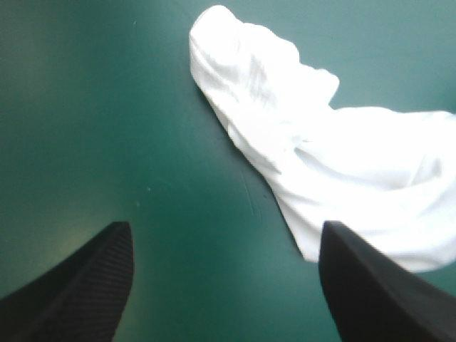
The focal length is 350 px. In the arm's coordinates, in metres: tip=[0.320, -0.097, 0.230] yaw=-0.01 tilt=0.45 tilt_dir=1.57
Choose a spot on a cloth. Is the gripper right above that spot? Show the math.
Cloth: at (372, 169)
Going straight down, the gripper lands at: (228, 211)
Error right in the image ≈ 0.110 m
Error up in the image ≈ 0.030 m
Image right, in the arm's axes = (cos(yaw), sin(yaw)) = (cos(-0.01), sin(-0.01)) = (1.000, -0.010)
Image up, in the arm's axes = (-sin(yaw), cos(yaw)) = (0.010, 1.000)
Move = error right × image right + error up × image up = 0.110 × (1.000, -0.010) + 0.030 × (0.010, 1.000) = (0.110, 0.029) m
Target = tip + move = (0.320, -0.097) + (0.110, 0.029) = (0.430, -0.068) m
Length of the move = √(0.110² + 0.029²) = 0.114 m
Lined up (within 0.02 m)? 0.114 ≥ 0.02, so no
